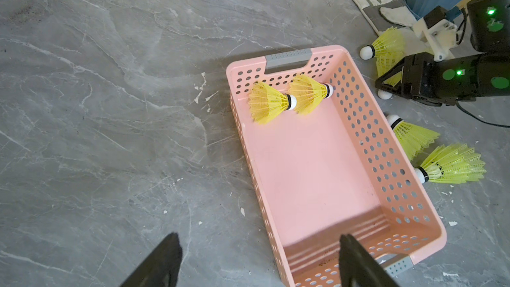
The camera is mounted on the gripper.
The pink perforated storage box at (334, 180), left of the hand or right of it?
Right
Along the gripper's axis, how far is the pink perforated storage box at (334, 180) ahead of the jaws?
22 centimeters
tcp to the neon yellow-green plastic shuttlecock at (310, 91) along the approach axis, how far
29 centimeters
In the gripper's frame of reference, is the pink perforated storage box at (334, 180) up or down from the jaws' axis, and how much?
16 centimeters down
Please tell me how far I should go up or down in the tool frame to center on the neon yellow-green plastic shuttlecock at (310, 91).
4 centimeters down
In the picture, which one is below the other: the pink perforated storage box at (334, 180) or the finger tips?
The finger tips
